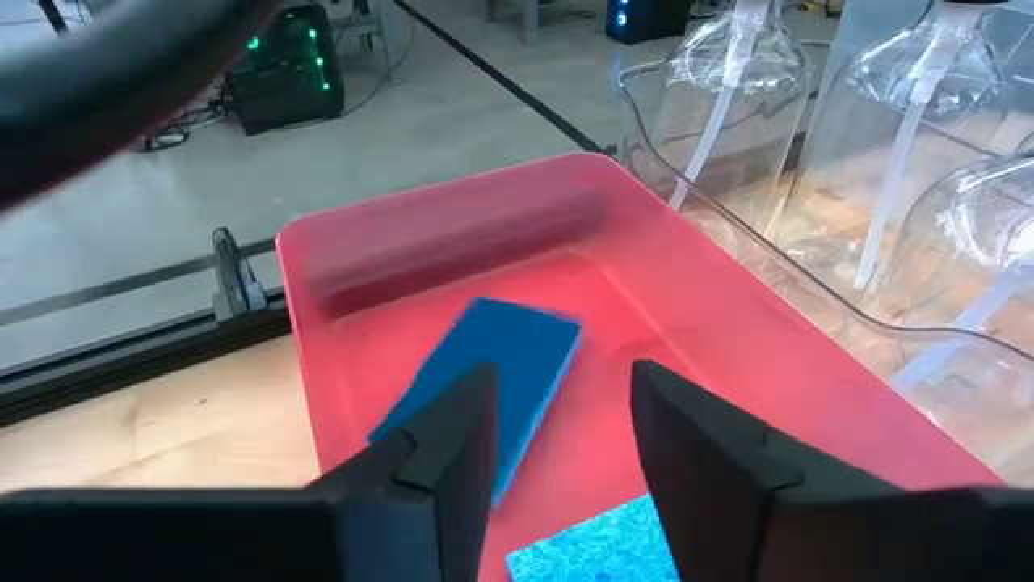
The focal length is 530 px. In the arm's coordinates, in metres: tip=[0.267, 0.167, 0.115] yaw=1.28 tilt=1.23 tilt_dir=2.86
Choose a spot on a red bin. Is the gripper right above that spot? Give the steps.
Red bin: at (404, 243)
Going straight down, the gripper lands: below the image
Offset right in the image: about -0.080 m
Offset up in the image: about 0.184 m
Image right, in the arm's axes = (cos(yaw), sin(yaw)) = (cos(1.28), sin(1.28)) = (0.287, 0.958)
Image up, in the arm's axes = (-sin(yaw), cos(yaw)) = (-0.958, 0.287)
Move = offset right * image right + offset up * image up = -0.080 * (0.287, 0.958) + 0.184 * (-0.958, 0.287) = (-0.199, -0.024) m
New position = tip + move = (0.267, 0.167) + (-0.199, -0.024) = (0.068, 0.143) m
Length of the move = sqrt((-0.199)^2 + (-0.024)^2) = 0.200 m
Lined up (within 0.02 m)? 0.200 >= 0.02, so no
